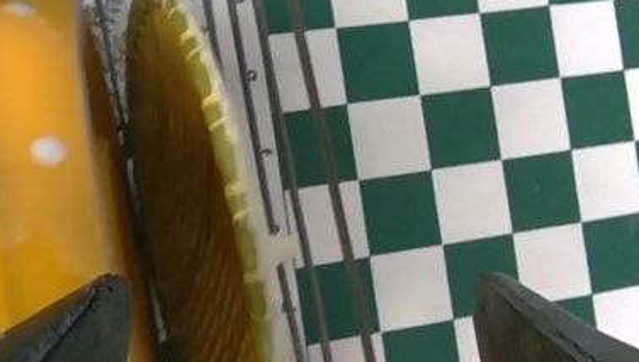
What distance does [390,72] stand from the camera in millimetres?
360

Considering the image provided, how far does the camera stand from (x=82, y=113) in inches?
6.55

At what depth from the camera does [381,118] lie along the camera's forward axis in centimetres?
35.9

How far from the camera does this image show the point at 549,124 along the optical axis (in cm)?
37.4

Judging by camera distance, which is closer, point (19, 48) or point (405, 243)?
point (19, 48)

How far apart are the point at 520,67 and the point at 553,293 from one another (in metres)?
0.115

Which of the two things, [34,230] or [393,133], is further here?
[393,133]

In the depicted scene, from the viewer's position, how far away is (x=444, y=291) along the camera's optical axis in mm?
361

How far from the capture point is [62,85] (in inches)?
6.55

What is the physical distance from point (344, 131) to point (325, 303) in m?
0.083

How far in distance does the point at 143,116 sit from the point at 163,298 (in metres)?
0.089

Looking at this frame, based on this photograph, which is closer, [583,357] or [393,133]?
[583,357]

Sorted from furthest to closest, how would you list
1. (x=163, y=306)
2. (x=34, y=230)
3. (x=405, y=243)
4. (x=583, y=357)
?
(x=405, y=243), (x=163, y=306), (x=34, y=230), (x=583, y=357)

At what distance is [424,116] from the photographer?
36.3 centimetres

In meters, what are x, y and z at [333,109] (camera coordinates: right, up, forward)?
(0.007, 0.034, 0.355)

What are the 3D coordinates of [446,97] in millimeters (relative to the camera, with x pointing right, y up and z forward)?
(62, 41, 365)

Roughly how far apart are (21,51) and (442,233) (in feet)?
0.790

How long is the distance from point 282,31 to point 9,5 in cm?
18.9

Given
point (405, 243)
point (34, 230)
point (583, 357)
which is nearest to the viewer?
point (583, 357)

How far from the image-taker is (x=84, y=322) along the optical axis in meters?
0.117

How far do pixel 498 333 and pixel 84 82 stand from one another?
0.110 m

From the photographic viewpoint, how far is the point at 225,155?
0.174m

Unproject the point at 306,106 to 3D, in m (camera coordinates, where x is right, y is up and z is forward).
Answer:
(-0.006, 0.036, 0.353)
